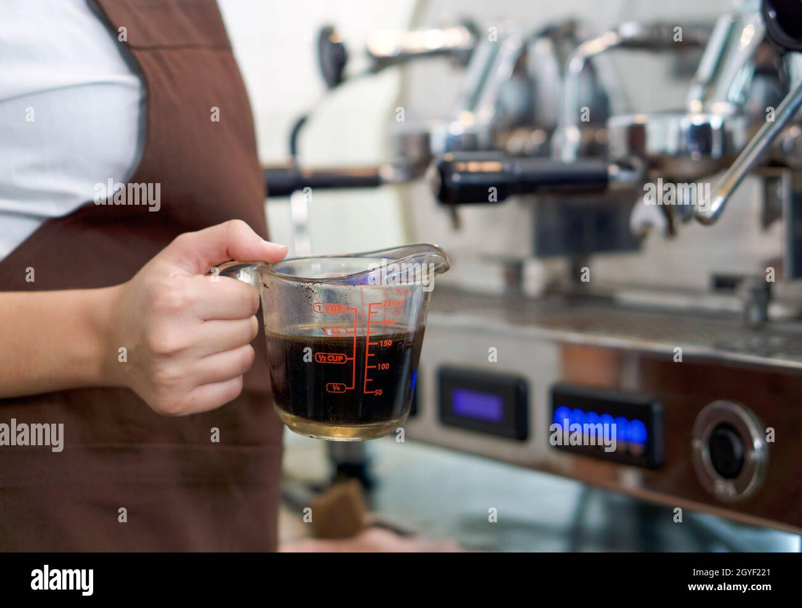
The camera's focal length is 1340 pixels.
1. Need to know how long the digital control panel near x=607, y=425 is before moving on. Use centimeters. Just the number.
8.2
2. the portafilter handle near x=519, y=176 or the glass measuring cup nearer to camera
glass measuring cup
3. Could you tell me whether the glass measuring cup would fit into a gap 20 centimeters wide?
yes
